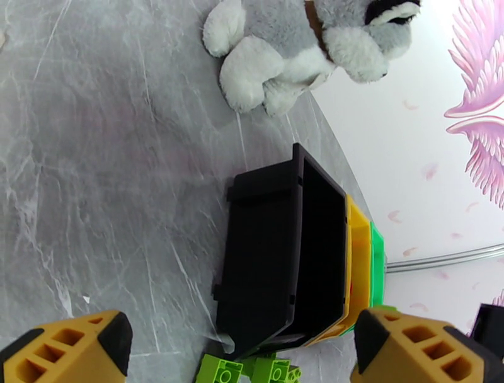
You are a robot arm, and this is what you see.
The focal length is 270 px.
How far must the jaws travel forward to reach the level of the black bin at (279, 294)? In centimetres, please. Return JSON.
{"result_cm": 6.6}
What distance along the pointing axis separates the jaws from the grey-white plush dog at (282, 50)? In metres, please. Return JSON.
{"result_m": 0.204}
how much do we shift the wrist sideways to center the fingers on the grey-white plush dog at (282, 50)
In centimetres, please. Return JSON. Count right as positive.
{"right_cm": 3.6}
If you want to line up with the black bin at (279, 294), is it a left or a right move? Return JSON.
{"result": "right"}
